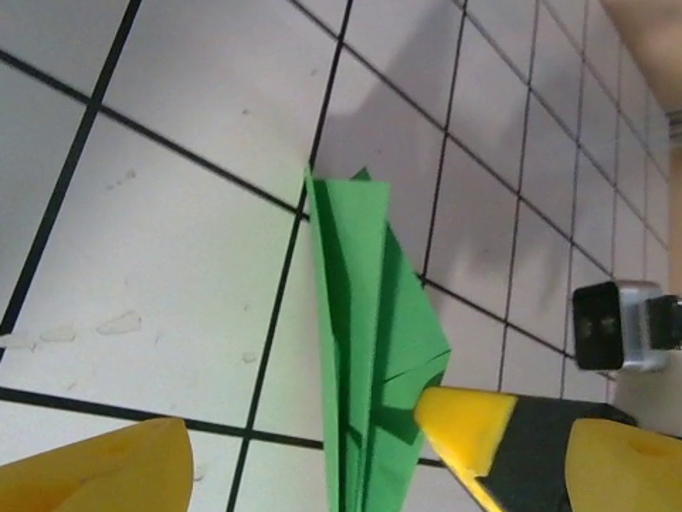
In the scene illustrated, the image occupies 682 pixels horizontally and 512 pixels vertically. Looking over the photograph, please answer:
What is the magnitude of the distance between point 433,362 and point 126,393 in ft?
0.395

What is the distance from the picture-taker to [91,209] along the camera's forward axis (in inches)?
7.80

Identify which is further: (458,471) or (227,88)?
(227,88)

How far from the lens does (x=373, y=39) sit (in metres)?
0.313

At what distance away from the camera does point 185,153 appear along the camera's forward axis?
0.225 metres

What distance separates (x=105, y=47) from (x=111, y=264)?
7.9cm

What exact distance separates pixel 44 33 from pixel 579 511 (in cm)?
20.8

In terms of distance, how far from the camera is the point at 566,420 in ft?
0.699

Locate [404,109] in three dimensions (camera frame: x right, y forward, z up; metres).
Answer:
(0.038, 0.328, 0.086)

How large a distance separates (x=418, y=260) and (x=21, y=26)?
22.1cm

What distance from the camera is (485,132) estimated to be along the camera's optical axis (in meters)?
0.393

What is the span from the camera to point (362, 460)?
0.224 m

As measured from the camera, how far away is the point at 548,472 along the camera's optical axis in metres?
0.207

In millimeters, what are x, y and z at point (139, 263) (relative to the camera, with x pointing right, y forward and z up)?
(-74, 209, -3)

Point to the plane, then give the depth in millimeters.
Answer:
(369, 368), 221 millimeters

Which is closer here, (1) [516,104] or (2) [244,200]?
(2) [244,200]

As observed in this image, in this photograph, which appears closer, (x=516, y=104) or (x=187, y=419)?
(x=187, y=419)

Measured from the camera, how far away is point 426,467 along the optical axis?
1.046 ft
